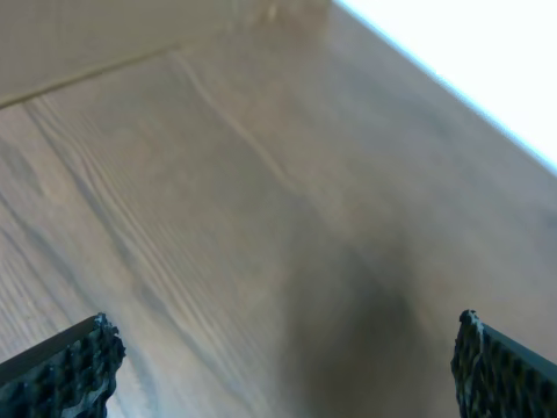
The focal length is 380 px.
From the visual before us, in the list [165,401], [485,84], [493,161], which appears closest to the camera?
[165,401]

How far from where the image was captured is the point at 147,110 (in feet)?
1.518

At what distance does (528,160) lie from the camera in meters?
0.517

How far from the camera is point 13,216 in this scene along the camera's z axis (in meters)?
0.374

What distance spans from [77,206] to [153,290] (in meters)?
0.122

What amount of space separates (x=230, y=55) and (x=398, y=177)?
29.1 cm

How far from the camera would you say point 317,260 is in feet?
1.291

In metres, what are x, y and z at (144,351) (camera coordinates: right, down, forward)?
(-0.116, 0.123, 0.329)

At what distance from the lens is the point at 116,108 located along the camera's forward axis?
1.503 ft

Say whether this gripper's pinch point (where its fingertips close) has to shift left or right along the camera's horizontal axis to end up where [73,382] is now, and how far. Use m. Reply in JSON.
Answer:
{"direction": "left", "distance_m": 0.047}

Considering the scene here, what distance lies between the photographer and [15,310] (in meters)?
0.332

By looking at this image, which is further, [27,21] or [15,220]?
[27,21]

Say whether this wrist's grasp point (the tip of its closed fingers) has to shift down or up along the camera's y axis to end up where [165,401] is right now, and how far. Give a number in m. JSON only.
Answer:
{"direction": "down", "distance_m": 0.125}

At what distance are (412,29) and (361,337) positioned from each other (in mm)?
500

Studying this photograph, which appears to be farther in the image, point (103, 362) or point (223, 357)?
point (223, 357)

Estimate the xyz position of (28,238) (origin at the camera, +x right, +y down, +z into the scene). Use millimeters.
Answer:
(-239, 28, 365)

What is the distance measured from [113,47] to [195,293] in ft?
1.178

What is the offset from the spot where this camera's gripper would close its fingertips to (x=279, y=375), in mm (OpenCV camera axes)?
(-1, 114, 238)

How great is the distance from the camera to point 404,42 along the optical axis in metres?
0.618

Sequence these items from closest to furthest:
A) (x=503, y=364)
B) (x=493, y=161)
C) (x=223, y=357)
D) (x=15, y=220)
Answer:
1. (x=503, y=364)
2. (x=223, y=357)
3. (x=15, y=220)
4. (x=493, y=161)

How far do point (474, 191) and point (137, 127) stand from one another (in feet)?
1.392

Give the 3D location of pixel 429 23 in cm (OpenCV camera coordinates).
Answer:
(23.6, -28.8, 57.5)

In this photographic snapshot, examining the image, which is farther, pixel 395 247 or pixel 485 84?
pixel 485 84

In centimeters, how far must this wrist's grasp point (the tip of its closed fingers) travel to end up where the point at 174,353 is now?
27.0

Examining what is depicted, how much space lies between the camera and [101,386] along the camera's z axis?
9.5 cm

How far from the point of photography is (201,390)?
319 mm

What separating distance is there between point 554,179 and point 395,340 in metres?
0.349
